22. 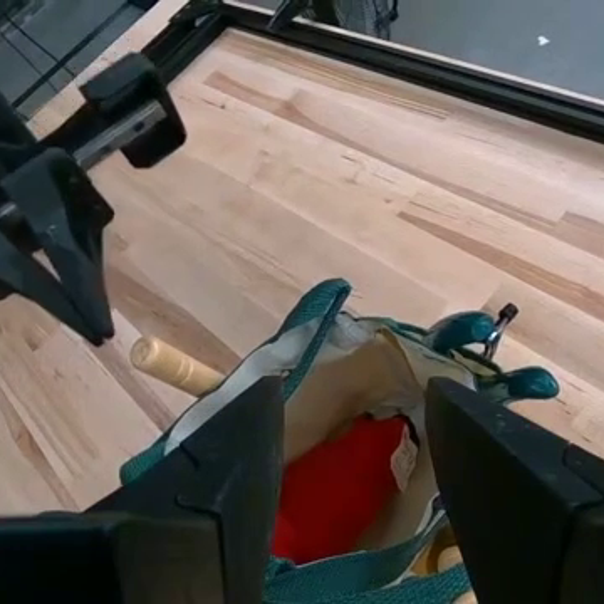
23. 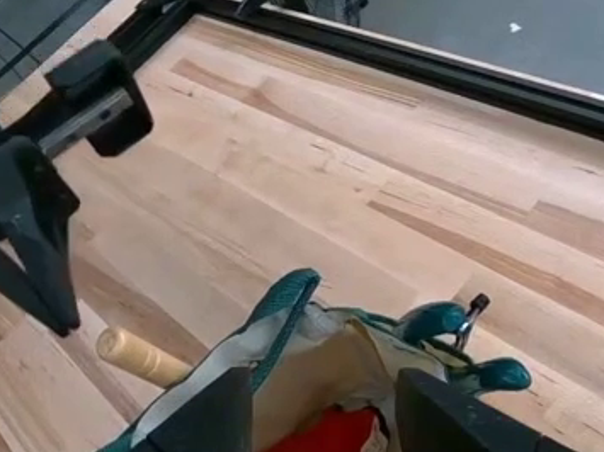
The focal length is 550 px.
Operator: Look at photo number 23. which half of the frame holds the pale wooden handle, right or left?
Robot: left
